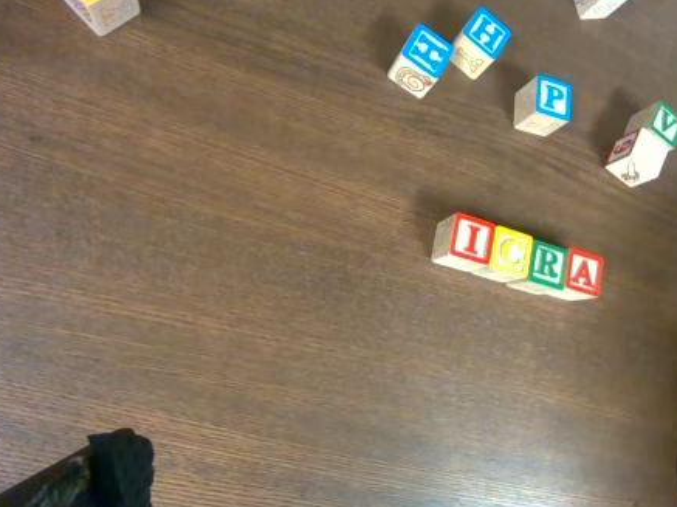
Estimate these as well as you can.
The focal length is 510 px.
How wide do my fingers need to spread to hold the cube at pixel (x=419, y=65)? 3.1 centimetres
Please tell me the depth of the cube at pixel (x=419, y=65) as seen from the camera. 33.4 centimetres
